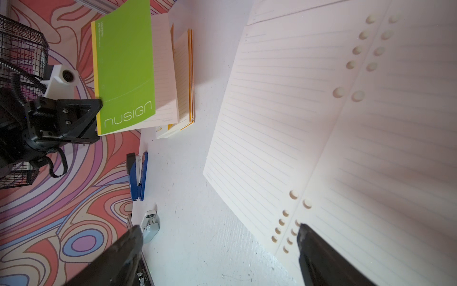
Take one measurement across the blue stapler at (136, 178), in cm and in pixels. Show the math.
Physical size ≈ 13.3 cm
Opposite edges: (136, 156), (136, 199)
Size in the image = 199 - 156 = 43 px
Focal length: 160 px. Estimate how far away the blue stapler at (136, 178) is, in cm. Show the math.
Distance from the camera = focal length · physical size / size in the image = 160 · 13.3 / 43 = 49.5 cm
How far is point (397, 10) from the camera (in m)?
0.11
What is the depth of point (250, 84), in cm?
20.9
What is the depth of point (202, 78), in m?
0.31
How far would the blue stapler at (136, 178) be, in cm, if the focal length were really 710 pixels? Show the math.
Distance from the camera = focal length · physical size / size in the image = 710 · 13.3 / 43 = 219.6 cm
